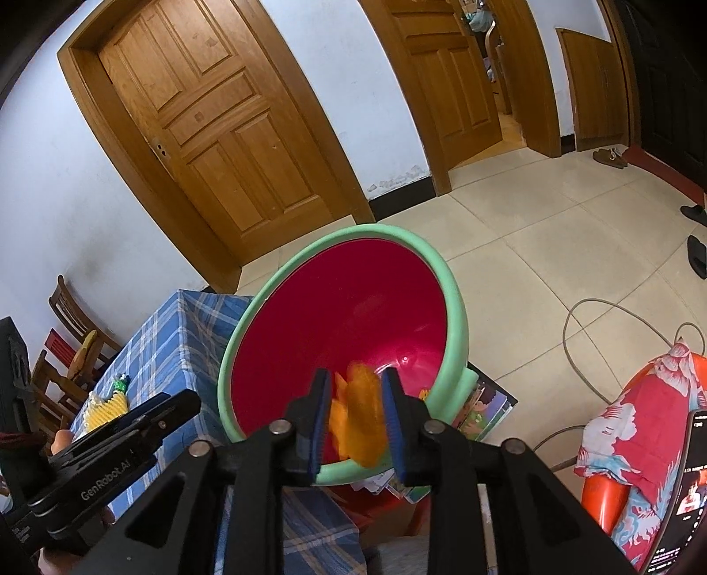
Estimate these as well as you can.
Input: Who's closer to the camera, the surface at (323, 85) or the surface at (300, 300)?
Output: surface at (300, 300)
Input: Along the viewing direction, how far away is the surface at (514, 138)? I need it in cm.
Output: 146.5
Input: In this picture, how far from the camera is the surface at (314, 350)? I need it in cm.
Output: 37.4
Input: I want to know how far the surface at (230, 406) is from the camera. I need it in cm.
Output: 22.6
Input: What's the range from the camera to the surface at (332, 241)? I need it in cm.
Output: 29.3
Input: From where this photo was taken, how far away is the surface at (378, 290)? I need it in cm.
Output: 33.5
